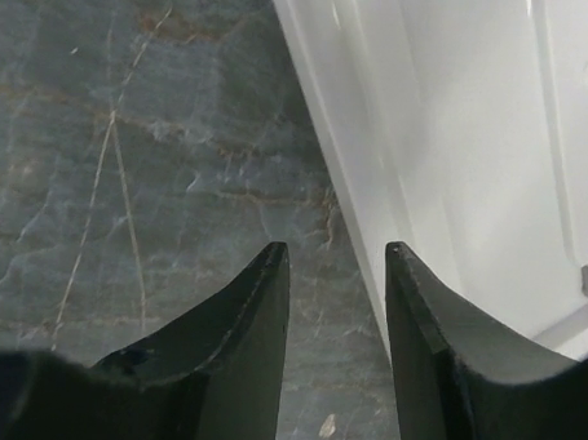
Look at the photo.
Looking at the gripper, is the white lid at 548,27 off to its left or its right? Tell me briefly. Right for the white lid at 548,27.
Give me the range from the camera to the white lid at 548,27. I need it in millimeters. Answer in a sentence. The white lid at 548,27 sits about 190mm away.
